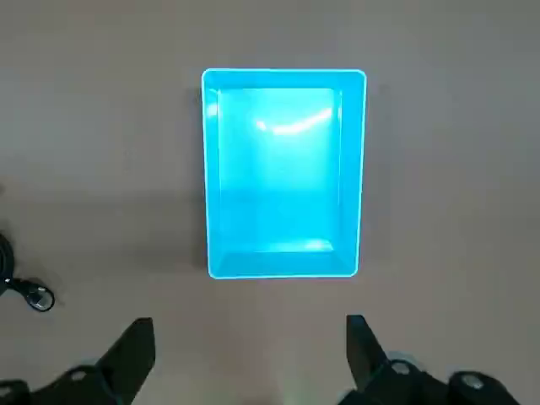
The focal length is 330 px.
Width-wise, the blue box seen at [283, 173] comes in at 24.4 cm.
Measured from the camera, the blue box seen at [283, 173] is 59.4 cm away.
